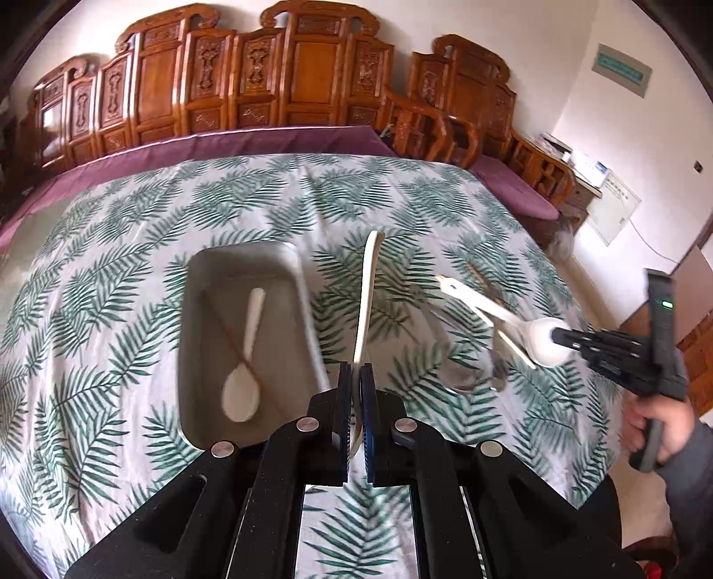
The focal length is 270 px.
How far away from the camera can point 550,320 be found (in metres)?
0.259

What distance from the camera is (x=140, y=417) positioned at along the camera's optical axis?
0.624 feet

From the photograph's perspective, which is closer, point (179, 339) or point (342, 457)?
point (342, 457)

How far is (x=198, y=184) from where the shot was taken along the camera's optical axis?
429 mm

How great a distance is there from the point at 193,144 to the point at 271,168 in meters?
0.628

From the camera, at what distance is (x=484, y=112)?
111.9 centimetres

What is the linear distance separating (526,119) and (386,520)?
2045 mm

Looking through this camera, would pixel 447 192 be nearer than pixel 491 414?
No

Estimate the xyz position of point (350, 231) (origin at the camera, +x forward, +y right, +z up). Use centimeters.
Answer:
(40.7, -0.9, 10.9)

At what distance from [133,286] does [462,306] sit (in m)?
0.448

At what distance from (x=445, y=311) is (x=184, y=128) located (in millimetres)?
1259

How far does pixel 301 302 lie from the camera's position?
11.83 inches

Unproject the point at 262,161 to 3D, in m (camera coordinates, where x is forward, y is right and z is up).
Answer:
(0.510, -0.202, 0.305)

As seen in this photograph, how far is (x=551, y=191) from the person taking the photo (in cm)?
106.5

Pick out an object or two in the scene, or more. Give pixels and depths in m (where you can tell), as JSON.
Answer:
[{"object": "grey tray", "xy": [196, 311], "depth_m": 0.251}, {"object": "white spoon", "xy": [366, 288]}, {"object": "metal spoon", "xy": [458, 377], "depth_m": 0.289}, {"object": "thin chopstick", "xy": [231, 338], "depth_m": 0.264}]

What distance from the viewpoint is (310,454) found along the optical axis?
0.240 ft

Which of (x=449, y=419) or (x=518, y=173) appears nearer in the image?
(x=449, y=419)

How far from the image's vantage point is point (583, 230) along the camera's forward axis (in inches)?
52.60
